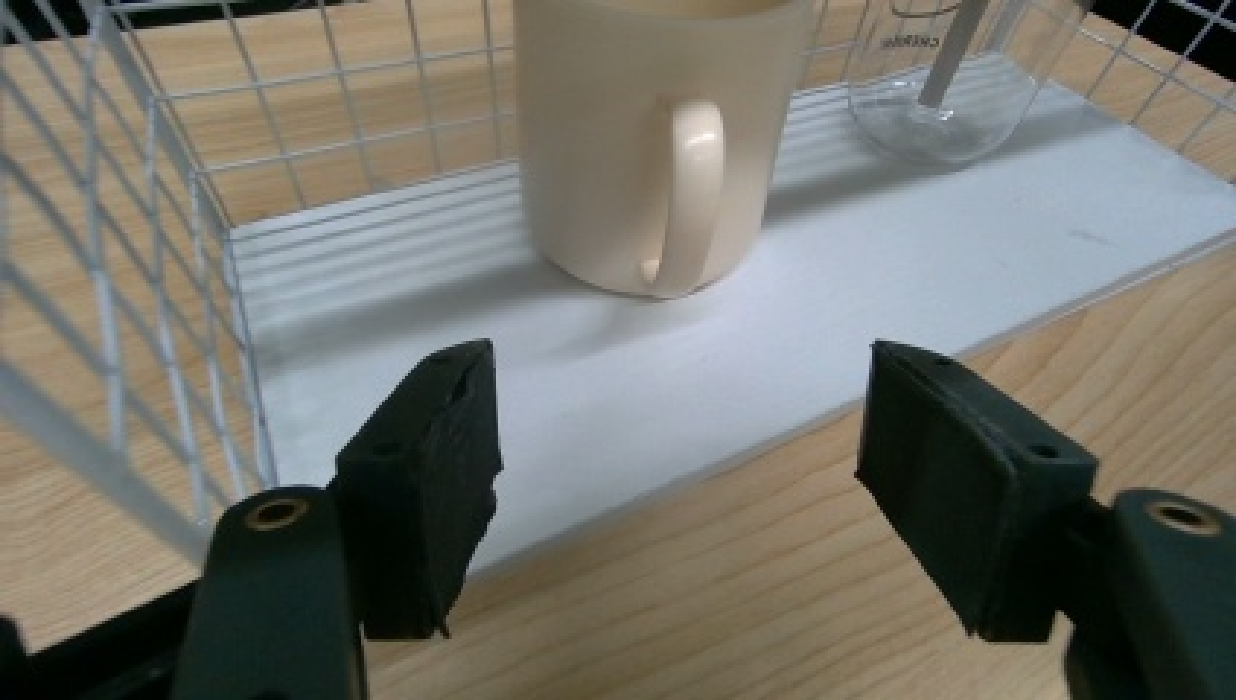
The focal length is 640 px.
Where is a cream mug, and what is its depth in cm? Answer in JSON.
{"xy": [654, 80], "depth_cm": 15.0}
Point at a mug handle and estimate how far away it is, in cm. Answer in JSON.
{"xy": [698, 161], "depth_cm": 13.7}
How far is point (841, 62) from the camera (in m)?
0.353
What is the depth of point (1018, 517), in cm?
6.9
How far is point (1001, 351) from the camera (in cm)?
22.9
